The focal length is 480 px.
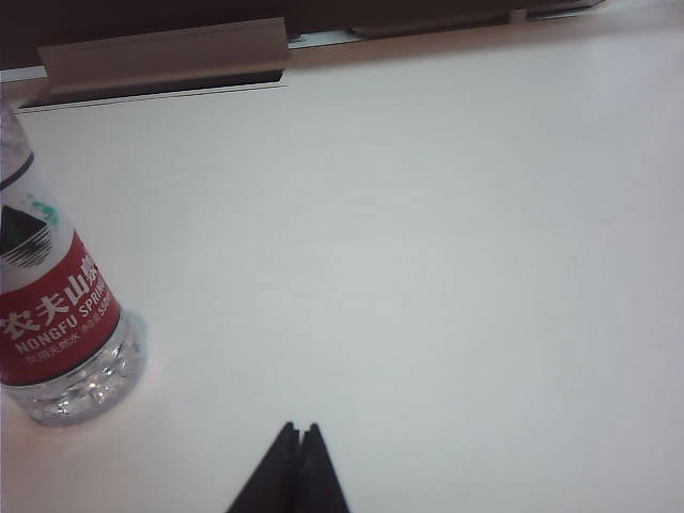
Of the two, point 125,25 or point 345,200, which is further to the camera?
point 125,25

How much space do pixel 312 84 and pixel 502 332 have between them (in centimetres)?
43.4

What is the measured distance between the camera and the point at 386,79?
570mm

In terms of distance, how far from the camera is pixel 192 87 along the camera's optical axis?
641mm

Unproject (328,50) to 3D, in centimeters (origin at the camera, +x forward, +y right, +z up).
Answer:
(68.7, -2.8, 28.7)

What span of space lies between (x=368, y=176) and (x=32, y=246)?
26.6cm

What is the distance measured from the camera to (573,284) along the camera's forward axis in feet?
0.91

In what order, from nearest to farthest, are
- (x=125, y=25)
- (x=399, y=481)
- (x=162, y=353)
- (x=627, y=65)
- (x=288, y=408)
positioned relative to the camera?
(x=399, y=481) < (x=288, y=408) < (x=162, y=353) < (x=627, y=65) < (x=125, y=25)

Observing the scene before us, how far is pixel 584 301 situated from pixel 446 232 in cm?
9.8

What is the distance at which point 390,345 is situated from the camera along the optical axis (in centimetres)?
26.1

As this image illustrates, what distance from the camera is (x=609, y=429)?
20.9 centimetres

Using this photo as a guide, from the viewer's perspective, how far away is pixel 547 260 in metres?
0.29

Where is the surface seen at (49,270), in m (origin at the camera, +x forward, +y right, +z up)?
(0.189, -0.115, -0.006)

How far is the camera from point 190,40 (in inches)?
26.37

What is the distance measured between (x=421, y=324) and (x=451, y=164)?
0.18 m

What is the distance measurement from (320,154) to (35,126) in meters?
0.41

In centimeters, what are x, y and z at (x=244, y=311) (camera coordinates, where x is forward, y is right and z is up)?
(29.7, -6.4, -3.5)

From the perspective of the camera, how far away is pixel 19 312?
186 mm

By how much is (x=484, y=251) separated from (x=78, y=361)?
0.757 ft

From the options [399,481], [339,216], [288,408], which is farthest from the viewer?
[339,216]

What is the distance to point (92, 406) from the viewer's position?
23.3 centimetres

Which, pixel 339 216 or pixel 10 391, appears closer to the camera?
pixel 10 391
